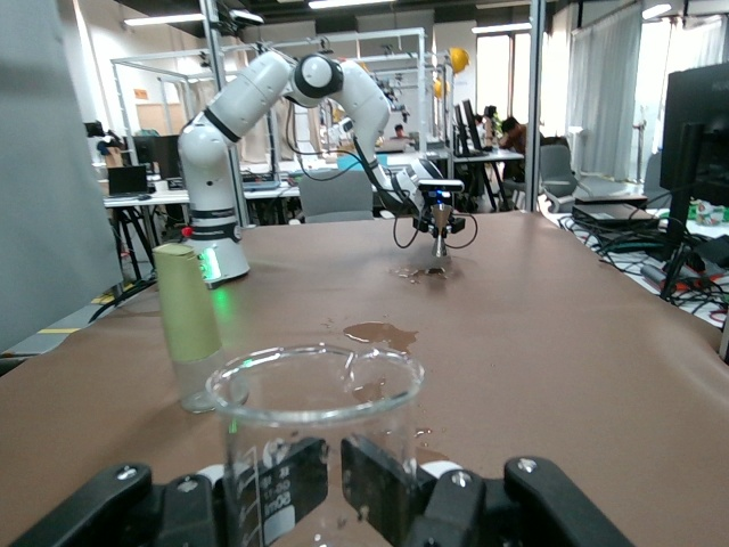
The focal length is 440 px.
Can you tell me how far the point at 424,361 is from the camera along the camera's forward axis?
2.344 ft

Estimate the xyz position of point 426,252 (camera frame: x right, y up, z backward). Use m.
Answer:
(0.176, 0.068, -1.312)

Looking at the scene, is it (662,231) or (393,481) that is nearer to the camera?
(393,481)

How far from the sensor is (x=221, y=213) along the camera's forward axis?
1.106 m

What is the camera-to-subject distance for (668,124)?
1.220 metres

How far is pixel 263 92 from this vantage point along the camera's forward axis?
1.074 metres

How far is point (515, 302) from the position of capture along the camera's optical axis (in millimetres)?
915

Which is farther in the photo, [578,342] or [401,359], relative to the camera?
[578,342]

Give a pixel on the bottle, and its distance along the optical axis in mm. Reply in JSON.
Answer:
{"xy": [190, 325], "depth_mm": 585}

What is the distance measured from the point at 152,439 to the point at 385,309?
0.499 meters

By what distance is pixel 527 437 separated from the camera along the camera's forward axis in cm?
53.3

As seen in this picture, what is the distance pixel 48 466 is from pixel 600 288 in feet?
3.314

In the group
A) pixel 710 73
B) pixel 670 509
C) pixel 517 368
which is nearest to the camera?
pixel 670 509

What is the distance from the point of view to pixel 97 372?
75.5 centimetres

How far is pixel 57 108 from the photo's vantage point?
163.5 centimetres

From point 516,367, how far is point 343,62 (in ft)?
3.019

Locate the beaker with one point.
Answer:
(313, 438)

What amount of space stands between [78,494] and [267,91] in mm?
1120

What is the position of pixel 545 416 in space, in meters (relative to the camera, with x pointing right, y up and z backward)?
(0.229, -0.182, -0.565)
